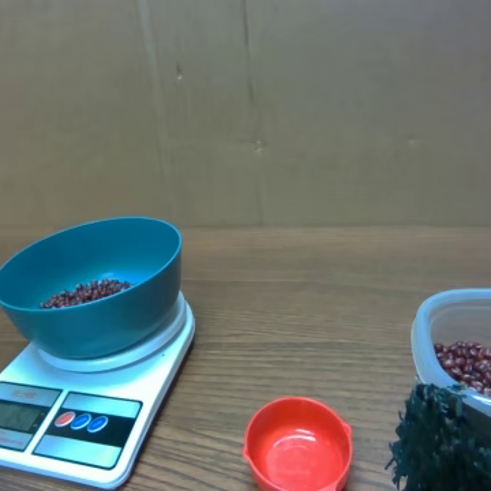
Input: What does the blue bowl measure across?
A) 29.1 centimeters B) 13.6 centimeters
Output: B
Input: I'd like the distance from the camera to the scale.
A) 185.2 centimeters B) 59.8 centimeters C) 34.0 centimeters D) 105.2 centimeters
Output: C
